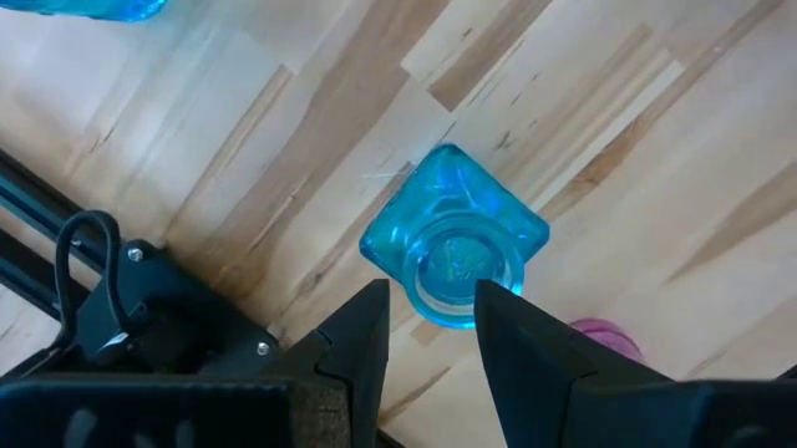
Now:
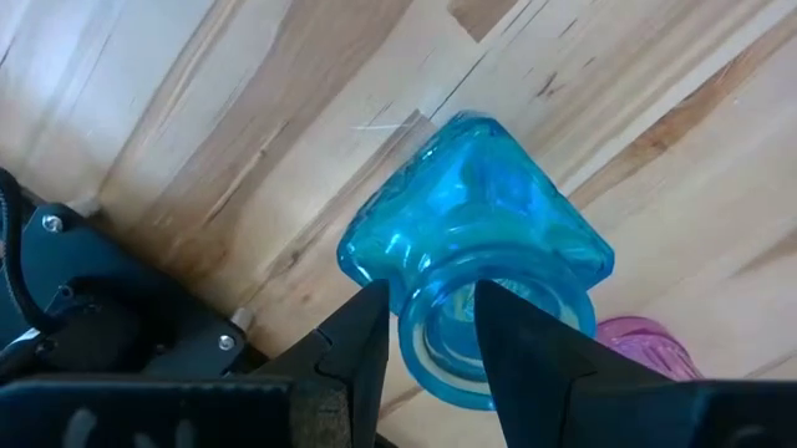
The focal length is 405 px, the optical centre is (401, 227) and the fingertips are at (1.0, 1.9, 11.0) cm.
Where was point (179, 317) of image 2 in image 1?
[226, 328]
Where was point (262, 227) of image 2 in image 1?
[292, 255]
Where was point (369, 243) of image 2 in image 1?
[380, 236]
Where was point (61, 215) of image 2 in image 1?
[142, 248]
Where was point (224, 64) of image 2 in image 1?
[267, 133]
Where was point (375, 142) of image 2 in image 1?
[379, 186]
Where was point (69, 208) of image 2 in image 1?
[148, 243]
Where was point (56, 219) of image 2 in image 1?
[139, 251]
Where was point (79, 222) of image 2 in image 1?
[153, 253]
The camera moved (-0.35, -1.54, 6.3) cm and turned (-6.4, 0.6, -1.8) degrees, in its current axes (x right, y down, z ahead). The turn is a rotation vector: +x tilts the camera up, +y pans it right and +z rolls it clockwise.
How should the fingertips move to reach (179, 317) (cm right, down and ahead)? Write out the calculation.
In image 1: (226, 328)
Lens distortion: small
With the camera's turn undone = (226, 328) rotated by (6.4, -0.6, 1.8) degrees = (222, 276)
Shift in x = 222 − 179 = 43 px
Pixels from centre = 222 − 401 = -179 px
Depth = (focal length × move right − pixels from centre × move ahead) / shift = (405 × (-0.35) − (-179) × 6.3) / 43 = (-141.75 − (-1127.7)) / 43 = 985.95 / 43 = 22.9 cm
Right of the camera = (x − centre x) × depth / focal length = (179 − 401) × 22.9 / 405 = -12.6 cm
Down from the camera = (y − centre y) × depth / focal length = (317 − 227) × 22.9 / 405 = 5.1 cm
Offset = (right, down, depth) − fingertips = (-12.6, 5.1, 22.9) − (1.0, 1.9, 11.0) = (-13.6, 3.2, 11.9) cm
Between the fingers? no
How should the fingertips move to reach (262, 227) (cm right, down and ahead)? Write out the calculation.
In image 1: (292, 255)
Lens distortion: small
With the camera's turn undone = (292, 255) rotated by (6.4, -0.6, 1.8) degrees = (287, 206)
Shift in x = 287 − 262 = 25 px
Pixels from centre = 287 − 401 = -114 px
Depth = (focal length × move right − pixels from centre × move ahead) / shift = (405 × (-0.35) − (-114) × 6.3) / 25 = (-141.75 − (-718.2)) / 25 = 576.45 / 25 = 23.1 cm
Right of the camera = (x − centre x) × depth / focal length = (262 − 401) × 23.1 / 405 = -7.9 cm
Down from the camera = (y − centre y) × depth / focal length = (227 − 227) × 23.1 / 405 = 0.0 cm
Offset = (right, down, depth) − fingertips = (-7.9, 0.0, 23.1) − (1.0, 1.9, 11.0) = (-8.9, -1.9, 12.1) cm
Between the fingers? no
